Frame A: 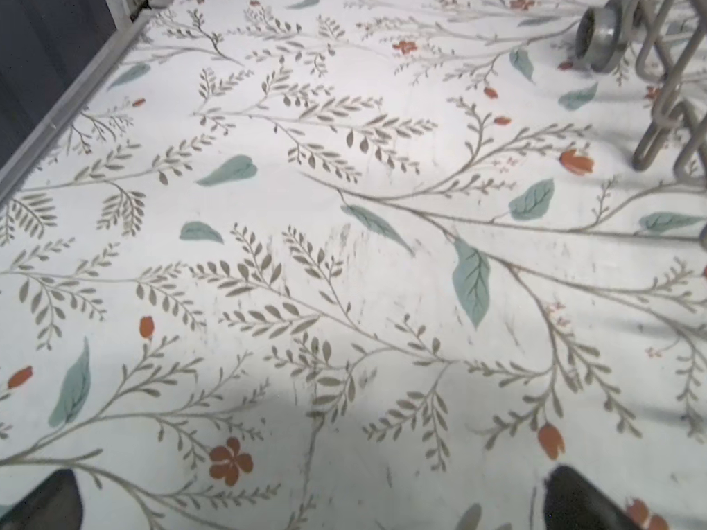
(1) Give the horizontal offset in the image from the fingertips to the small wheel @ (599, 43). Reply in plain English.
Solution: About 15.3 centimeters right.
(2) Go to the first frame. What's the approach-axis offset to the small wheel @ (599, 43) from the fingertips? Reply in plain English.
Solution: That'd be 19.4 centimeters.
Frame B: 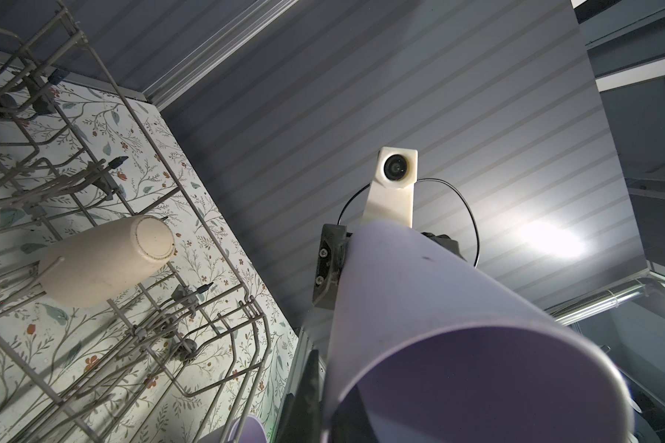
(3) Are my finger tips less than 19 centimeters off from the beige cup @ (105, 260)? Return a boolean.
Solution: False
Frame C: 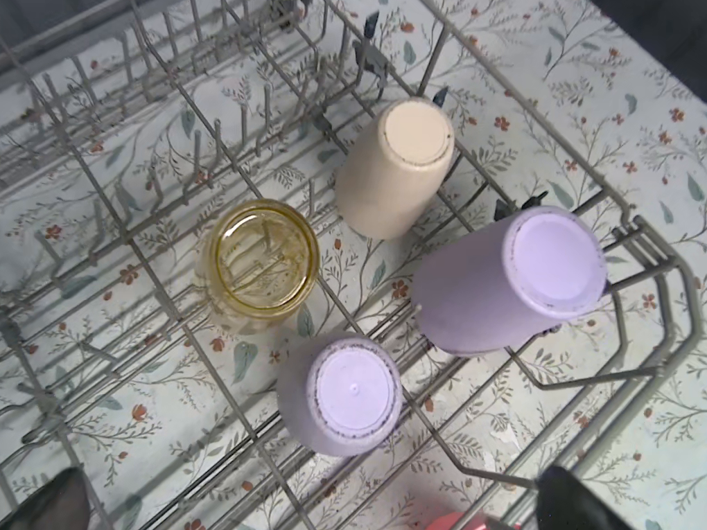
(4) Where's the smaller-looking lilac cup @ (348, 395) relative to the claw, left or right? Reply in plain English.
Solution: Going by the photo, right.
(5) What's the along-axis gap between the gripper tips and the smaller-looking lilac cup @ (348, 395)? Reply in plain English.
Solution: Close to 12.4 centimeters.
